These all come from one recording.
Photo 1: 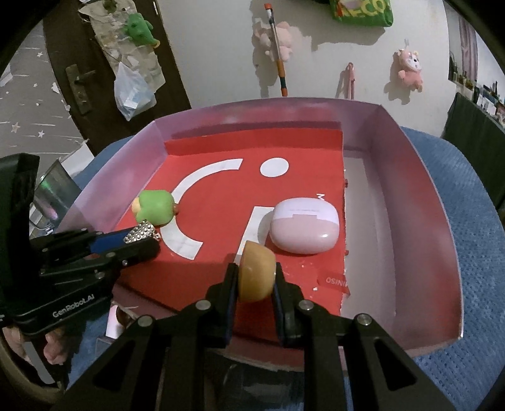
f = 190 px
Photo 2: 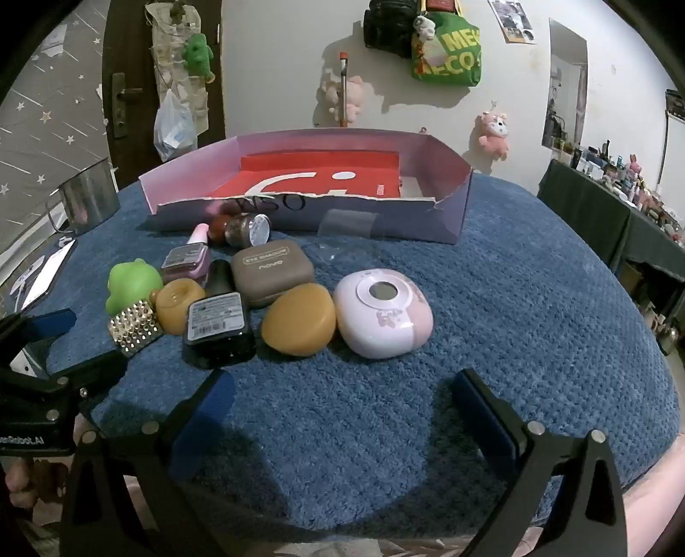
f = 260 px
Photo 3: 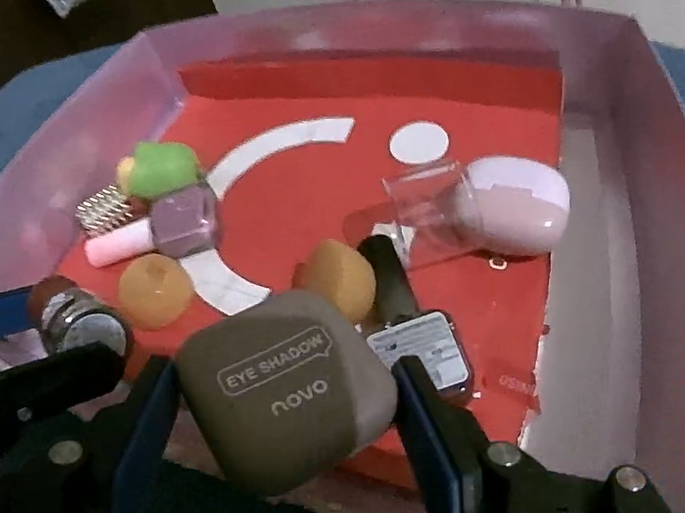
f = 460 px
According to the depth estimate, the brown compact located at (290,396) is 103 millimeters from the camera.
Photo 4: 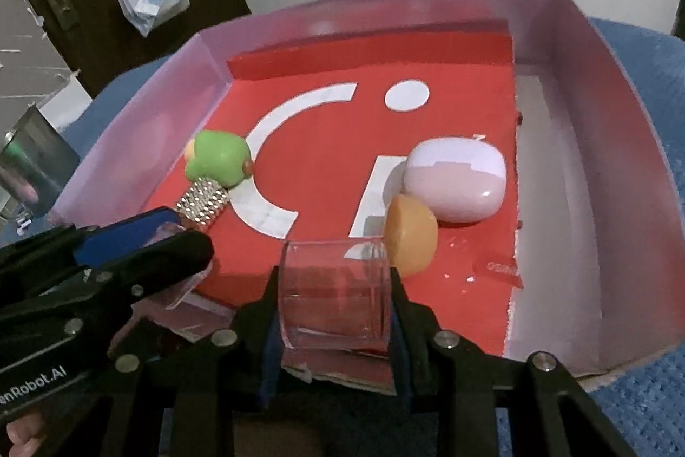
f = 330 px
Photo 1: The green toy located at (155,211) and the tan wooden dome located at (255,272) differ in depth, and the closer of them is the tan wooden dome.
